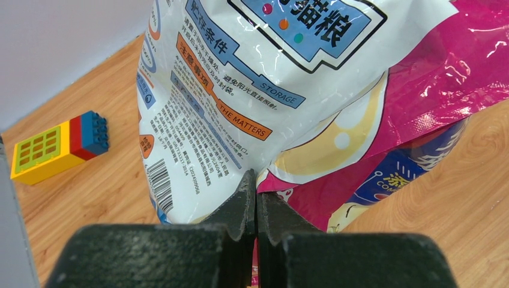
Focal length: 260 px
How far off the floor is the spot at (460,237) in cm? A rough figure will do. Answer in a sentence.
It's 0 cm up.
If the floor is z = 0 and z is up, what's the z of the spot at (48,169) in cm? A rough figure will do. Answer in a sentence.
Its height is 2 cm.
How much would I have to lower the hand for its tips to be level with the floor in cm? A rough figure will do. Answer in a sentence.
The tips are 17 cm up.
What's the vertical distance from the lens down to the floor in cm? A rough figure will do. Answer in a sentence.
It's 31 cm up.
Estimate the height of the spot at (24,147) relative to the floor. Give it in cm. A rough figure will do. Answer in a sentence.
It's 3 cm up.
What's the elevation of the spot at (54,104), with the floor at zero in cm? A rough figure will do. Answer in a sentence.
It's 0 cm up.
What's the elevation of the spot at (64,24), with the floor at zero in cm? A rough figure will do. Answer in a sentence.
Its height is 8 cm.
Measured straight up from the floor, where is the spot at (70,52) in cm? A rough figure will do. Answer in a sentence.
It's 3 cm up.
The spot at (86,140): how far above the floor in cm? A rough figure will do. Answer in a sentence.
Its height is 3 cm.
